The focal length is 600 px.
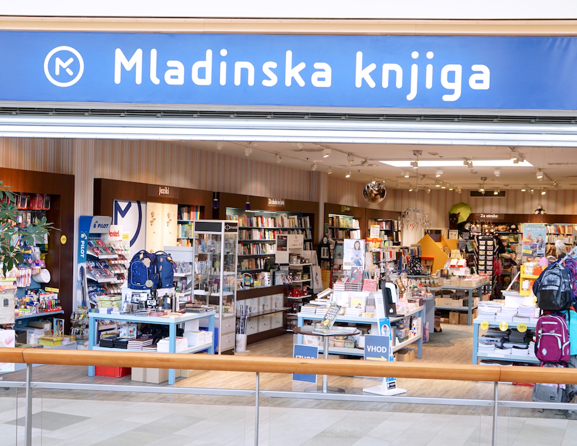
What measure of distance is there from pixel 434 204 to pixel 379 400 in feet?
61.1

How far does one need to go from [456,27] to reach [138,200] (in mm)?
6945

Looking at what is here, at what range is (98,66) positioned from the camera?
2951mm

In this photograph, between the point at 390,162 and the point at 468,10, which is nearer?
the point at 468,10

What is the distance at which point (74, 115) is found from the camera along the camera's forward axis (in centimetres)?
306

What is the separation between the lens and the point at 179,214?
10336mm

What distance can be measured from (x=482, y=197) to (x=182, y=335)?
1468cm

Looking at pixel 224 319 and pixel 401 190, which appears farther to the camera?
pixel 401 190

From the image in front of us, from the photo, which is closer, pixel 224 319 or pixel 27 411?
pixel 27 411

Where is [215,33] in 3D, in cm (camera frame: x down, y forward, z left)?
(-92, 294, 35)

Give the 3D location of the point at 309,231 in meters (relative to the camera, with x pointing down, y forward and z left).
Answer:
(0.19, 13.48, -0.48)

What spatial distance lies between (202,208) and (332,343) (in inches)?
159

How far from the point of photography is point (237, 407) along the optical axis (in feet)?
8.70

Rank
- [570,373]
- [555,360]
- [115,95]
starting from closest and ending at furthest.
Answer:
[570,373], [115,95], [555,360]

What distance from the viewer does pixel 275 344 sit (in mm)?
10195

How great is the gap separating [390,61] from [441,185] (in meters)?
15.2

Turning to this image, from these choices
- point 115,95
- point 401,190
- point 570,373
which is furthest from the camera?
point 401,190

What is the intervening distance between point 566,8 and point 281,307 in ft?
28.9

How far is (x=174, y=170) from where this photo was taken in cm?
997

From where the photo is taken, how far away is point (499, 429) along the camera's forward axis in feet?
8.43

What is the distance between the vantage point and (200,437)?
8.73 feet

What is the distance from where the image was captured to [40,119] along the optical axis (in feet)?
10.1

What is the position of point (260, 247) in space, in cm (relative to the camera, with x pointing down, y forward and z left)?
(46, 1141, 53)
